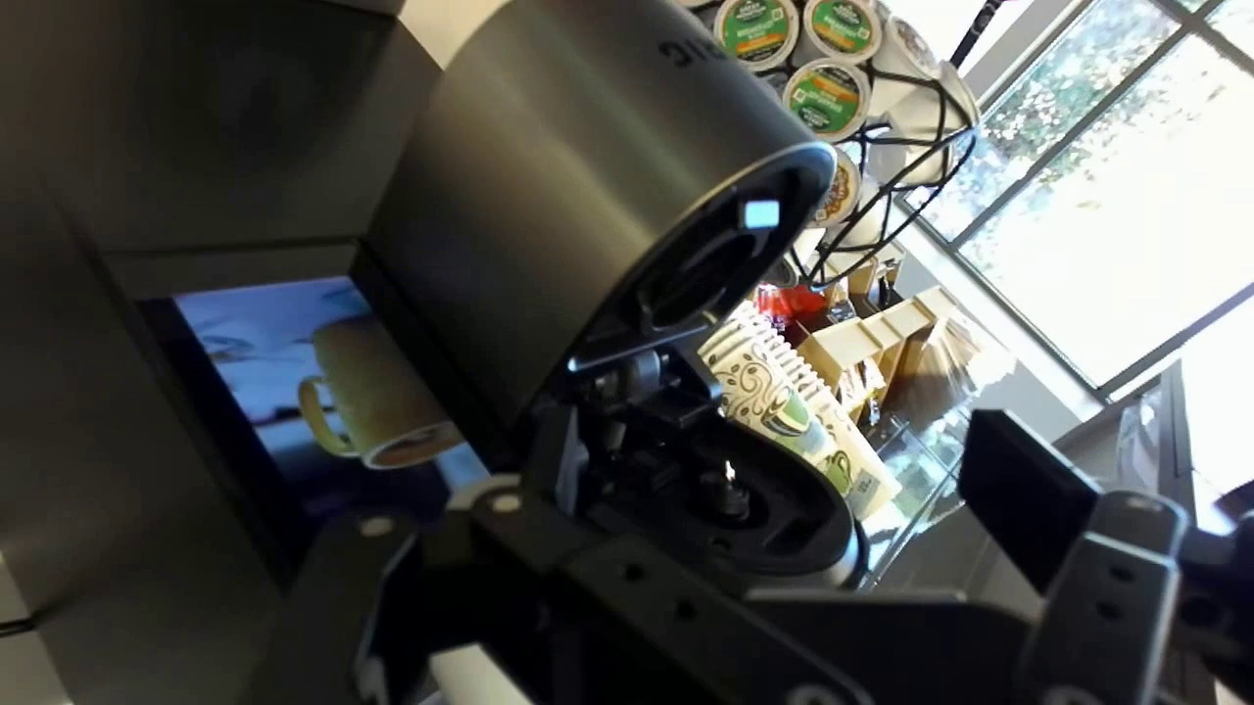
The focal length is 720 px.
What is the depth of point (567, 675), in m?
0.099
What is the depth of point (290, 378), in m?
0.194
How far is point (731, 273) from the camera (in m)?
0.267
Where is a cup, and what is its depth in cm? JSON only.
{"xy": [398, 424], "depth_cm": 20.5}
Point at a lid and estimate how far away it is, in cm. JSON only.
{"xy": [829, 89], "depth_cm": 42.0}
